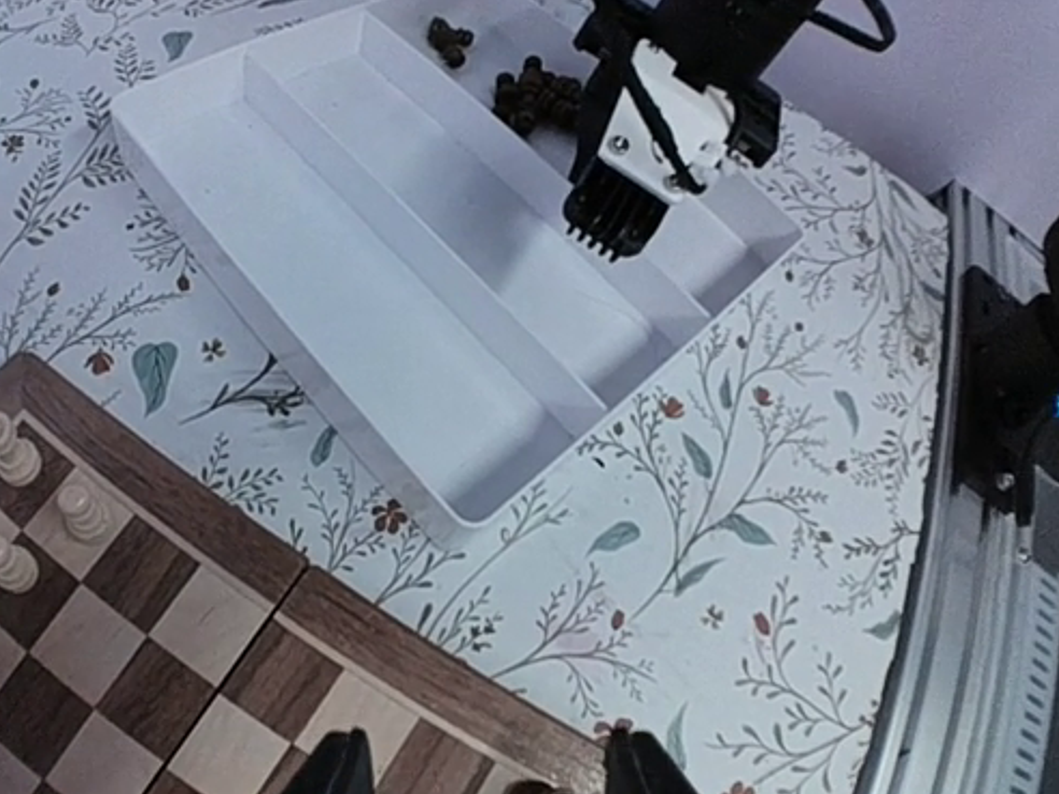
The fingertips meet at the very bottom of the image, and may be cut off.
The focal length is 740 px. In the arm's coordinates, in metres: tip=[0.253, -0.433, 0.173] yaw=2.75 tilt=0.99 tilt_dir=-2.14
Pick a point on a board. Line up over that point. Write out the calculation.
Board: at (175, 663)
Spot straight below the gripper: (368, 768)
Offset right in the image ≈ -0.068 m
Offset up in the image ≈ 0.027 m
Image right, in the arm's axes = (cos(yaw), sin(yaw)) = (cos(2.75), sin(2.75)) = (-0.924, 0.382)
Image up, in the arm's axes = (-sin(yaw), cos(yaw)) = (-0.382, -0.924)
Move = offset right × image right + offset up × image up = -0.068 × (-0.924, 0.382) + 0.027 × (-0.382, -0.924) = (0.053, -0.051) m
Target = tip + move = (0.253, -0.433) + (0.053, -0.051) = (0.306, -0.484) m
Distance to move = √(0.053² + (-0.051)²) = 0.074 m
Lined up before the move (within 0.02 m)? 0.074 ≥ 0.02, so no
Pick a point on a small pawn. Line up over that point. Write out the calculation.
Small pawn: at (16, 455)
Spot straight below the gripper: (368, 768)
Offset right in the image ≈ -0.133 m
Offset up in the image ≈ 0.086 m
Image right, in the arm's axes = (cos(yaw), sin(yaw)) = (cos(2.75), sin(2.75)) = (-0.924, 0.382)
Image up, in the arm's axes = (-sin(yaw), cos(yaw)) = (-0.382, -0.924)
Move = offset right × image right + offset up × image up = -0.133 × (-0.924, 0.382) + 0.086 × (-0.382, -0.924) = (0.090, -0.130) m
Target = tip + move = (0.253, -0.433) + (0.090, -0.130) = (0.343, -0.563) m
Distance to move = √(0.090² + (-0.130)²) = 0.158 m
Lined up before the move (within 0.02 m)? 0.158 ≥ 0.02, so no
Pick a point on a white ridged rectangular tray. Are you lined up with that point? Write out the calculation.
White ridged rectangular tray: at (343, 179)
Spot straight below the gripper: (368, 768)
Offset right in the image ≈ -0.034 m
Offset up in the image ≈ 0.254 m
Image right, in the arm's axes = (cos(yaw), sin(yaw)) = (cos(2.75), sin(2.75)) = (-0.924, 0.382)
Image up, in the arm's axes = (-sin(yaw), cos(yaw)) = (-0.382, -0.924)
Move = offset right × image right + offset up × image up = -0.034 × (-0.924, 0.382) + 0.254 × (-0.382, -0.924) = (-0.066, -0.248) m
Target = tip + move = (0.253, -0.433) + (-0.066, -0.248) = (0.187, -0.681) m
Distance to move = √((-0.066)² + (-0.248)²) = 0.257 m
Lined up (within 0.02 m)? 0.257 ≥ 0.02, so no
